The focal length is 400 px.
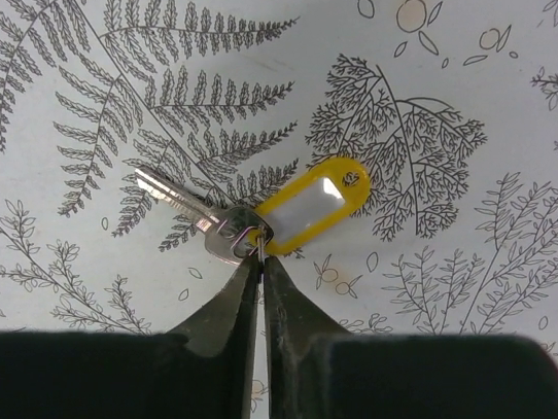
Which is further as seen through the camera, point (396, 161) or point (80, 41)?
point (396, 161)

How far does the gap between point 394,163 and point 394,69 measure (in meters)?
0.031

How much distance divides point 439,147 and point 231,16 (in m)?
0.080

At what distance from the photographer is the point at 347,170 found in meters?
0.140

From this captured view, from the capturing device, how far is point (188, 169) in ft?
0.448

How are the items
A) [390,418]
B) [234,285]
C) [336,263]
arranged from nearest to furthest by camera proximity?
[390,418], [234,285], [336,263]

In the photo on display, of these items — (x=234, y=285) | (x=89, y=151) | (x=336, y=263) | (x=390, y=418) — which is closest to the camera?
(x=390, y=418)

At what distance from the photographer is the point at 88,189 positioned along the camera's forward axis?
0.138 m

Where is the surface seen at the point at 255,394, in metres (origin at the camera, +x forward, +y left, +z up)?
(0.104, 0.006, -0.048)

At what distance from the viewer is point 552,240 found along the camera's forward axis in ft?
0.525

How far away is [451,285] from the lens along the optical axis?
0.552 ft

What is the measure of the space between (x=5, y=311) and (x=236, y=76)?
0.136 m

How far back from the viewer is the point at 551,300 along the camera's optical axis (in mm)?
175

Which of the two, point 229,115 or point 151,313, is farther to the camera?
point 151,313

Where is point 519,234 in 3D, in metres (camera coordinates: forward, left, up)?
(0.158, -0.093, -0.010)

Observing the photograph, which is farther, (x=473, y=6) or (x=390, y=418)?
(x=473, y=6)

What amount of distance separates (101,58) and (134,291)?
89 mm

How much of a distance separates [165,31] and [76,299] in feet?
0.363

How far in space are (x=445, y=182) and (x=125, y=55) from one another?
0.114 meters

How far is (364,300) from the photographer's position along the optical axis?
0.554 feet

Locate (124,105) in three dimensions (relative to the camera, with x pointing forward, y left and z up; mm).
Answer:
(125, 49, 33)

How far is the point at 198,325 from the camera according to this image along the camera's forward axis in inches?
3.23

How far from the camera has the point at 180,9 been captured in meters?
0.113
